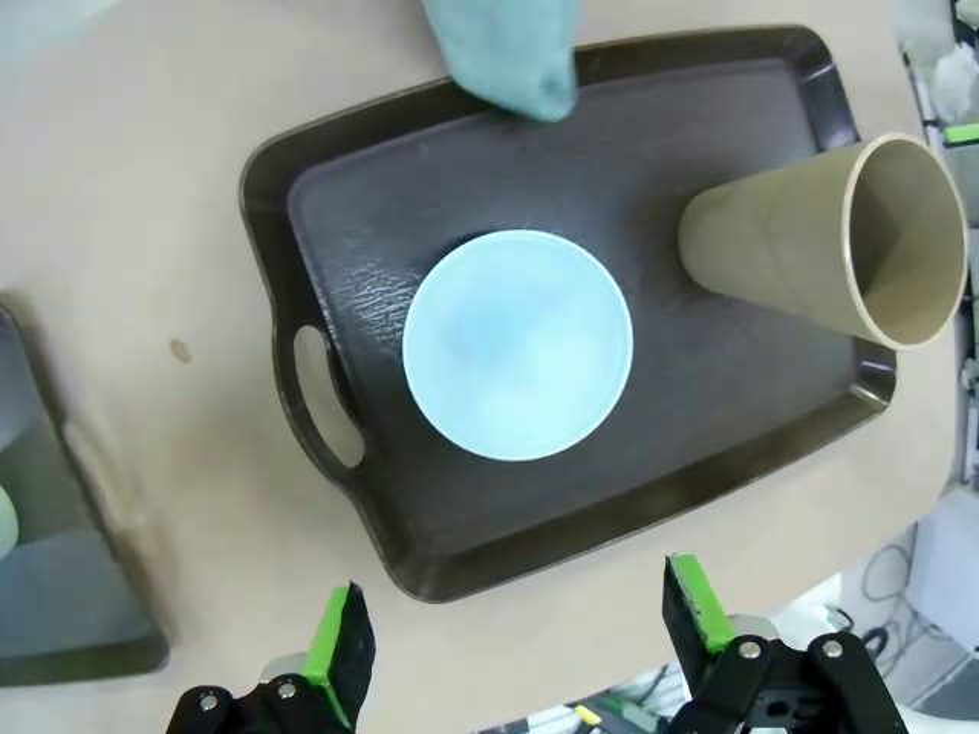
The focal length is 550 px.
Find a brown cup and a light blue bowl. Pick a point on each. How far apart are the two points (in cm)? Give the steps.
Brown cup: pixel (811, 253), depth ~ 19.3 cm
Light blue bowl: pixel (519, 369), depth ~ 28.3 cm
Difference across the image ~ 12.3 cm
Depth difference = 28.3 - 19.3 = 9.0 cm
Straight-line distance = sqrt(difference across the image**2 + depth difference**2) = sqrt(12.3**2 + 9.0**2) = 15.2 cm
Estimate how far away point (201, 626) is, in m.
0.332
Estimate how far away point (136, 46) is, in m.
0.243
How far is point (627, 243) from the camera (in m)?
0.328
